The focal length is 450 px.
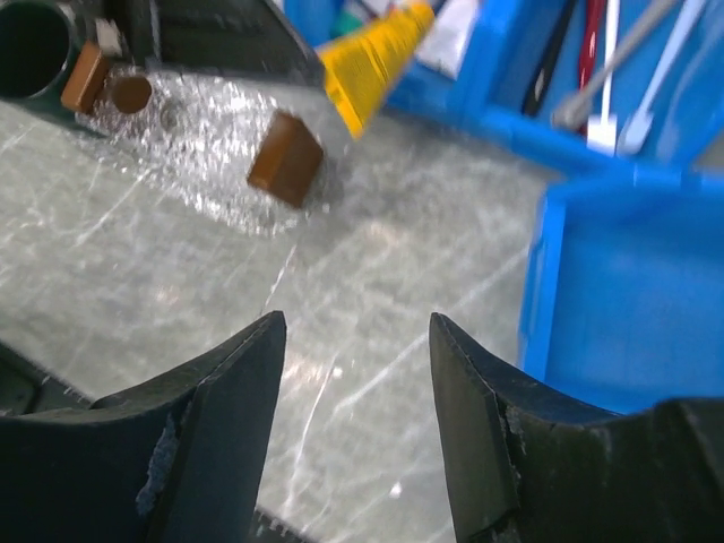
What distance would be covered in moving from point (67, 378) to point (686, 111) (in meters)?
0.558

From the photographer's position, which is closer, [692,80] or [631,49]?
[692,80]

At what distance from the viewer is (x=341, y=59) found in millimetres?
236

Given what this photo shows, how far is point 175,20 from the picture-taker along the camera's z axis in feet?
0.620

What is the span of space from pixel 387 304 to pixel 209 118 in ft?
0.796

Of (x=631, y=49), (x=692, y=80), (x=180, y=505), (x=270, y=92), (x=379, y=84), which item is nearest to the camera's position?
(x=180, y=505)

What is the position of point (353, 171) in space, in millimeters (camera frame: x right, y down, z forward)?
(-15, -86, 394)

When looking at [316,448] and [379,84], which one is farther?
[316,448]

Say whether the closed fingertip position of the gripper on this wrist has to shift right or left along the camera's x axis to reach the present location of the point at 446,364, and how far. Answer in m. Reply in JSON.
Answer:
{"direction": "right", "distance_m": 0.025}

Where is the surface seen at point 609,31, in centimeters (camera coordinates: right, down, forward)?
(19.6, -19.5, 36.0)

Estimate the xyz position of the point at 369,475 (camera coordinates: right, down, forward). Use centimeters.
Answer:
(-0.1, 17.2, 36.8)

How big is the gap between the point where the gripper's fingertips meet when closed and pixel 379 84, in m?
0.172

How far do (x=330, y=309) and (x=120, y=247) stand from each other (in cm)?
21.3

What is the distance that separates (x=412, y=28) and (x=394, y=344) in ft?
0.791

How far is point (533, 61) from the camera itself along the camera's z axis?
37.3cm

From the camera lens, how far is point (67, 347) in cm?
41.7

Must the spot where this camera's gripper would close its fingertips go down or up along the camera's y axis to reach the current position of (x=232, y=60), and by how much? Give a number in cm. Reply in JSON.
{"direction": "up", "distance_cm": 11.6}

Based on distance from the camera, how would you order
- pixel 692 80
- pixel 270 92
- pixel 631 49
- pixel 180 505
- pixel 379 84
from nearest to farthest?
pixel 180 505 < pixel 379 84 < pixel 692 80 < pixel 631 49 < pixel 270 92

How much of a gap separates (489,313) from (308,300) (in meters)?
0.154

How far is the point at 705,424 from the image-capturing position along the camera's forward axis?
0.108ft

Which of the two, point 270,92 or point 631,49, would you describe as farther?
point 270,92

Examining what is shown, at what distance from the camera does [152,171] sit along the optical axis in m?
0.420

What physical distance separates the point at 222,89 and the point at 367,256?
0.212 metres

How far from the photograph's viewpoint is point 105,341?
1.352 ft

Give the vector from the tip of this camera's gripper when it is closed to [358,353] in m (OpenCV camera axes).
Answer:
(-0.005, 0.053, 0.230)

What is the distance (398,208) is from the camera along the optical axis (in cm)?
38.6

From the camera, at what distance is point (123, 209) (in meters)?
0.422
